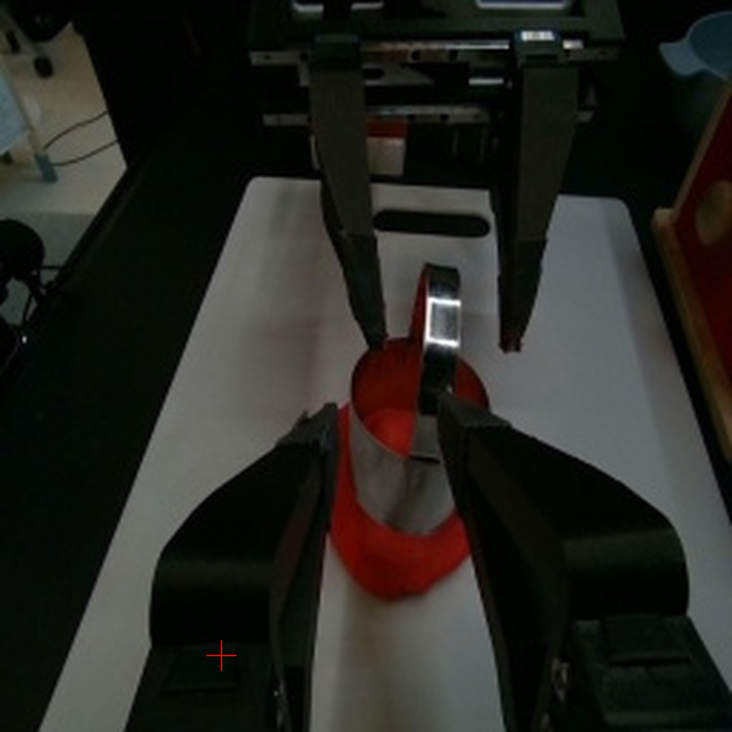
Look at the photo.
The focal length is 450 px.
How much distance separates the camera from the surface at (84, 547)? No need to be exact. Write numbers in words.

Twenty centimetres

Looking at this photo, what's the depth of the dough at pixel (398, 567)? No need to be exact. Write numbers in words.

Eighteen centimetres

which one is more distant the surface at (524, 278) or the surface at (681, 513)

The surface at (681, 513)

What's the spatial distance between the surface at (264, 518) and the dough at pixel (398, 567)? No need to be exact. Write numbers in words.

Eleven centimetres

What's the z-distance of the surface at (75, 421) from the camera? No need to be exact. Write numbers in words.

Twenty-four centimetres

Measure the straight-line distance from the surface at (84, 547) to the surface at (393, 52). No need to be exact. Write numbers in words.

Twenty-one centimetres

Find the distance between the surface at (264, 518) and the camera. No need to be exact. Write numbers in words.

Eight centimetres

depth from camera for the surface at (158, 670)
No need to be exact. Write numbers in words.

Seven centimetres

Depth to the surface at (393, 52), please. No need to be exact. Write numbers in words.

Sixteen centimetres

